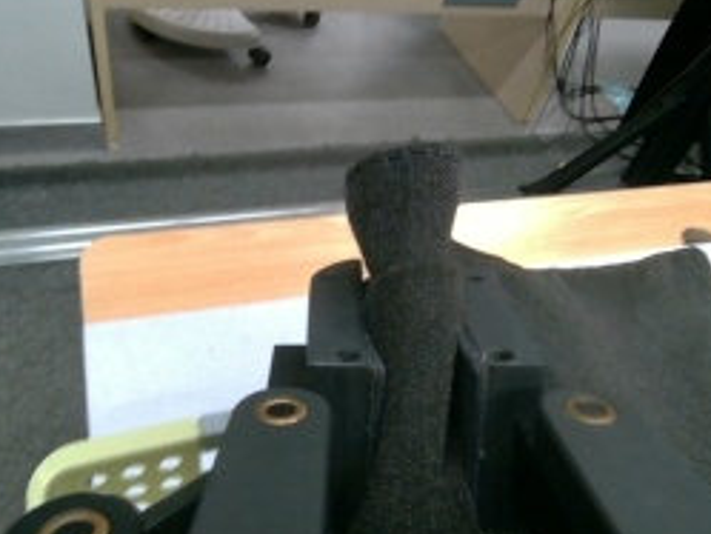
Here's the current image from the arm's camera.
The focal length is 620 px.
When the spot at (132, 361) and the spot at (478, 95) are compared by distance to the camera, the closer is the spot at (132, 361).
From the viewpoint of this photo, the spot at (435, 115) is 5.9ft away.
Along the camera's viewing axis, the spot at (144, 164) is 4.7ft out.
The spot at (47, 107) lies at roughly 4.3ft from the camera.
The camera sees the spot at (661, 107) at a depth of 5.1ft.
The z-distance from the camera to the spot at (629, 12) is 5.5ft.
